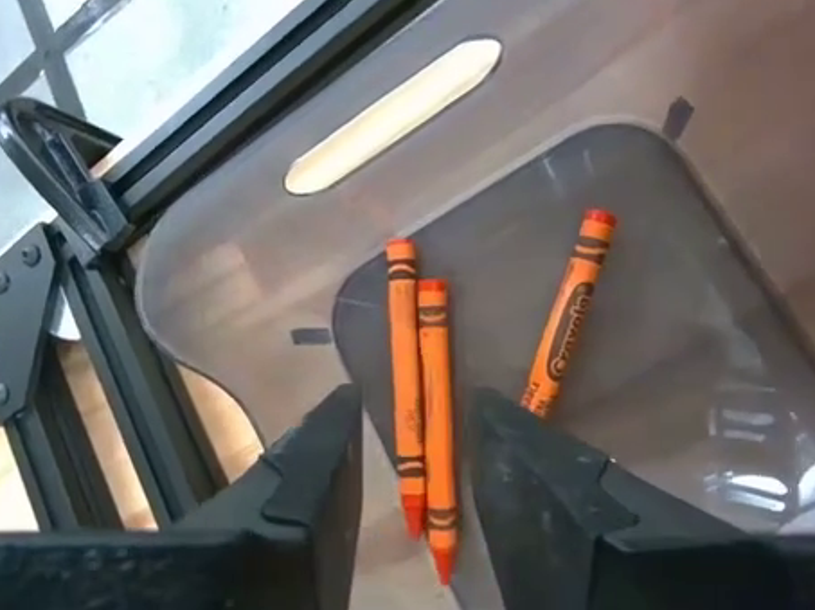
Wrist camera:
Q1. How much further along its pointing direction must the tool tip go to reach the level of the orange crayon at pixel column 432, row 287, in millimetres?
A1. About 74 millimetres.

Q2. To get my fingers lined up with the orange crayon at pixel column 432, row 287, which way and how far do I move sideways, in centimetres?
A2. 1.1 centimetres right.

